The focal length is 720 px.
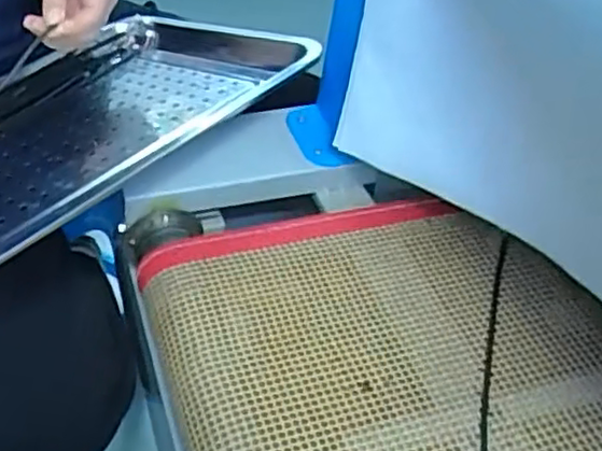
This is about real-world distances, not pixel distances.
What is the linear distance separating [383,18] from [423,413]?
0.273 meters

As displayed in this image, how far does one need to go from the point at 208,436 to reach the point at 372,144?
25.1 cm

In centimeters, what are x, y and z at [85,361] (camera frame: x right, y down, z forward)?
(-17.9, 11.3, 58.3)

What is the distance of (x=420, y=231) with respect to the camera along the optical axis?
56.4cm

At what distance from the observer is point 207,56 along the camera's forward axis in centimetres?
67.8

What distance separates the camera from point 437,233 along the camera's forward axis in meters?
0.567

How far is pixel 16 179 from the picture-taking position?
0.542m

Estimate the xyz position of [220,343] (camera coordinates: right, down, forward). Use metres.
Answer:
(-0.055, 0.080, 0.485)

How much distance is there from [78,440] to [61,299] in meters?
0.116

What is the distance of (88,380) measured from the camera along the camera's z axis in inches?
22.84

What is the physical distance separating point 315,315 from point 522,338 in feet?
0.453

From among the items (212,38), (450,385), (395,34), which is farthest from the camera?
(212,38)

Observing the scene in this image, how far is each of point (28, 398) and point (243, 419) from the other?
0.212 meters

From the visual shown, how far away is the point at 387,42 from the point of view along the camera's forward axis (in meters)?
0.532

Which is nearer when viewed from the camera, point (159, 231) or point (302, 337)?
point (302, 337)

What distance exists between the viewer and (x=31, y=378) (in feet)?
1.864

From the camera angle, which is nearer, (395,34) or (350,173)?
(395,34)

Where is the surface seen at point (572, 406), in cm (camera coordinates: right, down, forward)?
(16.5, 11.1, 47.5)

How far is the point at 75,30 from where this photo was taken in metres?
0.571

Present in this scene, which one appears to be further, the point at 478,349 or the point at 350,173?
the point at 350,173

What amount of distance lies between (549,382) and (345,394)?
5.11 inches

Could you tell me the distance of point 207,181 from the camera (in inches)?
22.14

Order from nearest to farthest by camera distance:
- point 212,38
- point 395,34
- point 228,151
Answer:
point 395,34
point 228,151
point 212,38
